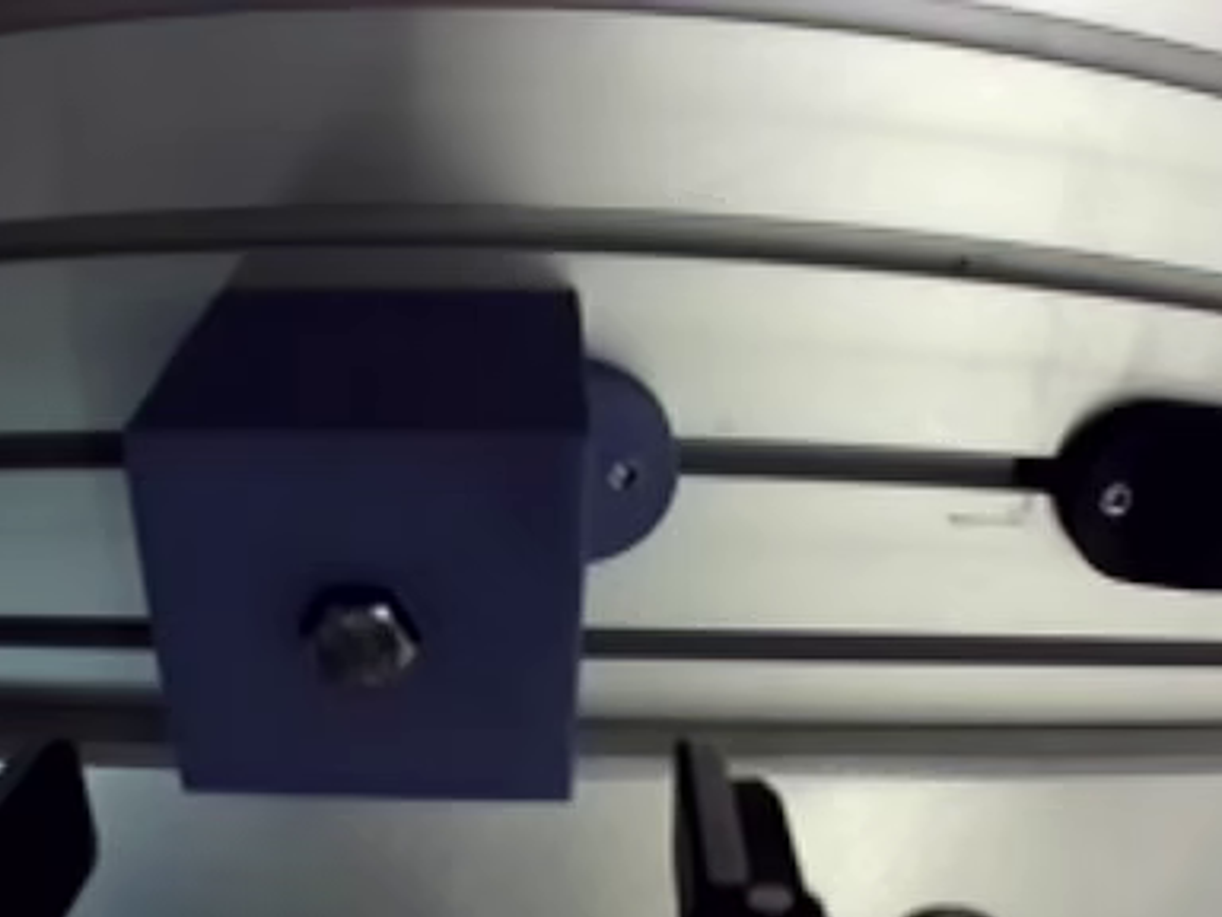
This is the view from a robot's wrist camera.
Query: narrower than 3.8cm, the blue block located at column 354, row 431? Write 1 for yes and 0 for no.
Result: 0
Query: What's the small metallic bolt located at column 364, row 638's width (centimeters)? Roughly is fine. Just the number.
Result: 2
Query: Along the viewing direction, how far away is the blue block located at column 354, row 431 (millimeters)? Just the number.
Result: 183
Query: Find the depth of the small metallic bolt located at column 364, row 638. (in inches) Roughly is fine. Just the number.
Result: 8
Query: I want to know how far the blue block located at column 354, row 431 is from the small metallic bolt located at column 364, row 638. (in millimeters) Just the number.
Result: 36
